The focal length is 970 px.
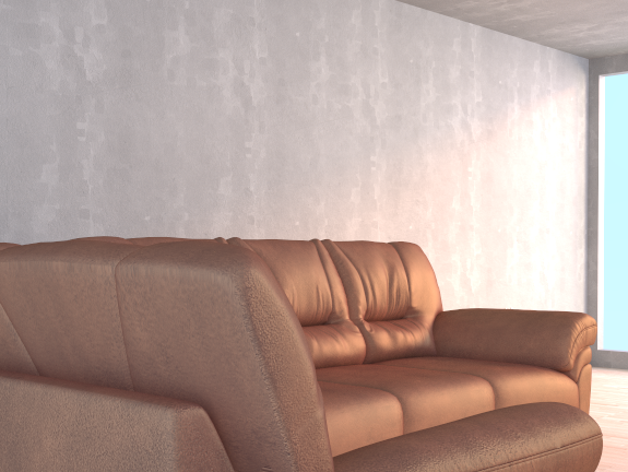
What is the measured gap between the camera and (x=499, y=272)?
22.8 feet

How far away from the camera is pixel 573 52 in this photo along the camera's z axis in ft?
25.3

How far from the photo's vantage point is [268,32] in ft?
17.2

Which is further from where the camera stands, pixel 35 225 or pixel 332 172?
pixel 332 172

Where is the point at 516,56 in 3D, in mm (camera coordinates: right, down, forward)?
(1455, -1297, 7133)

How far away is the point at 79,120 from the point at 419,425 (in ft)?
6.95

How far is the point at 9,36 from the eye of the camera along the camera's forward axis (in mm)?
4068

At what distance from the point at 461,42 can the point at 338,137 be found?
4.82ft

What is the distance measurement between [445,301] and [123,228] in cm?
266

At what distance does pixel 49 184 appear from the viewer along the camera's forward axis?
4204 mm

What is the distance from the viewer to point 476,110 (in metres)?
6.75

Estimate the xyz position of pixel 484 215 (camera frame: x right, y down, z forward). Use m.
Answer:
(1.18, -0.14, 6.81)

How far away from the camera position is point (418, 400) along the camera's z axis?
3269mm

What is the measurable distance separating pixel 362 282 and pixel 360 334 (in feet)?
0.90

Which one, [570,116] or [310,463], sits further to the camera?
[570,116]

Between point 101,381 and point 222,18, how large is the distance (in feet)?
12.4

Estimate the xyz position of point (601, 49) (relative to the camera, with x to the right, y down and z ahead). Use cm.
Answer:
(220, -142, 760)

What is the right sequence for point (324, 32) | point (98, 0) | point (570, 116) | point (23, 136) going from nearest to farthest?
point (23, 136) < point (98, 0) < point (324, 32) < point (570, 116)

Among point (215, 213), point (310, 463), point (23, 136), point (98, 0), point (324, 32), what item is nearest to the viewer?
point (310, 463)

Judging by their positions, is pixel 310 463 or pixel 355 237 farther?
pixel 355 237

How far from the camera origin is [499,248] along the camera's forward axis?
6.95 metres

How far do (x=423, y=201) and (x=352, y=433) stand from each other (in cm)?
345

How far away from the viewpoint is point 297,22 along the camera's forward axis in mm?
5406
